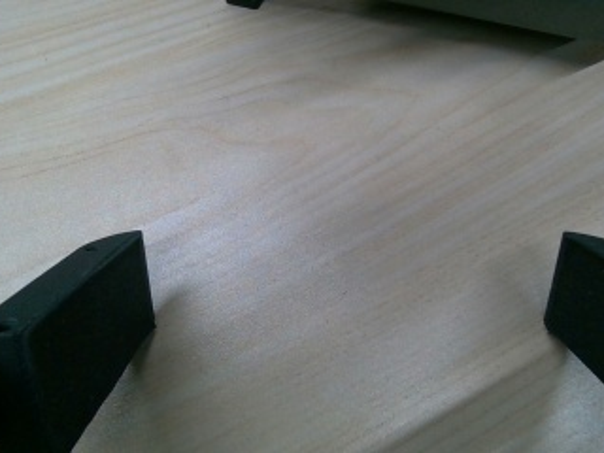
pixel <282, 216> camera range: 8.3 cm
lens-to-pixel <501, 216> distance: 8.2 cm
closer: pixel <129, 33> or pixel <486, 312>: pixel <486, 312>
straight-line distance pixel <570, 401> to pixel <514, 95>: 6.8 cm
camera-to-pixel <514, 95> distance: 9.6 cm
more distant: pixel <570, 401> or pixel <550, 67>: pixel <550, 67>
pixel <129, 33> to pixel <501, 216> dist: 10.3 cm
